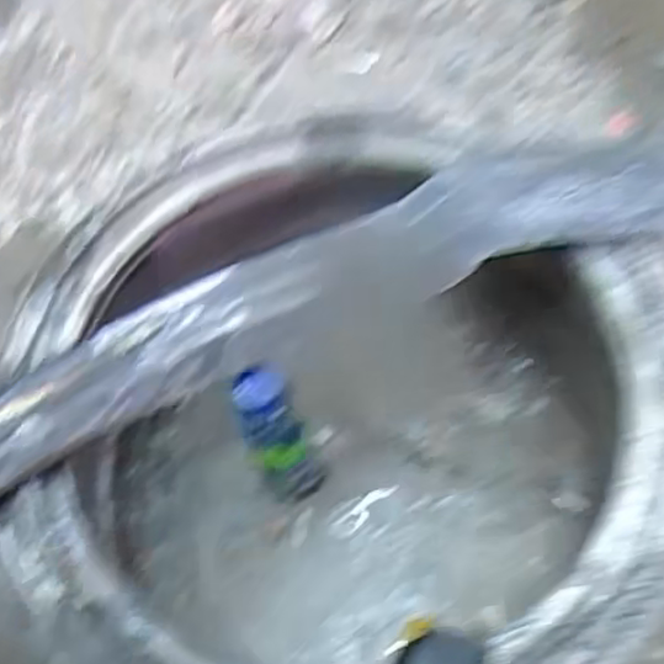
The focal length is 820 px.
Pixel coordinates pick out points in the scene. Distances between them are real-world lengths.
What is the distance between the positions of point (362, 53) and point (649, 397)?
2.177ft

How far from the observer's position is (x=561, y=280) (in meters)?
0.885

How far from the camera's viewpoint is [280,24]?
1188 millimetres

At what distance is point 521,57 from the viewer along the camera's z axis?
3.581ft

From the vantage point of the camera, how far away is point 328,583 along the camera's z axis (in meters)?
0.796

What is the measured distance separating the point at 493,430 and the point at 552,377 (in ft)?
0.290

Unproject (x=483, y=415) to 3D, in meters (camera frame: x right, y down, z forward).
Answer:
(0.163, 0.090, 0.871)

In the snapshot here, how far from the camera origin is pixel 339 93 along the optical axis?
3.687ft

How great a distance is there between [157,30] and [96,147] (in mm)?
229

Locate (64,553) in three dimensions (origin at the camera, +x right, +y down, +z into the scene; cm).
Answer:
(-19.7, 16.4, 60.6)

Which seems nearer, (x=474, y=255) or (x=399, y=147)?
(x=474, y=255)

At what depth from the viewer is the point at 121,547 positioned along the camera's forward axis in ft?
2.814

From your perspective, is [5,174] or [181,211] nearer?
[181,211]

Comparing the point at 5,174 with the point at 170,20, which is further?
the point at 170,20

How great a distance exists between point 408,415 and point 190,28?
71.7cm

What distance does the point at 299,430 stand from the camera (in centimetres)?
71.2

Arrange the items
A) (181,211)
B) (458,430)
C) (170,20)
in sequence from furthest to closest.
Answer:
(170,20) → (458,430) → (181,211)

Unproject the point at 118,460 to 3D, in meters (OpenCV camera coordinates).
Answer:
(-0.228, 0.138, 0.884)

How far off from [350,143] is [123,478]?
1.350 feet

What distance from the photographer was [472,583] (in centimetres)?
76.8

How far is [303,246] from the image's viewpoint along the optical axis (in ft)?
2.340

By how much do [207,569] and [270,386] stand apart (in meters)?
0.254

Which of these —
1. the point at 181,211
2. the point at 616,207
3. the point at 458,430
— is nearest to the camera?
the point at 616,207
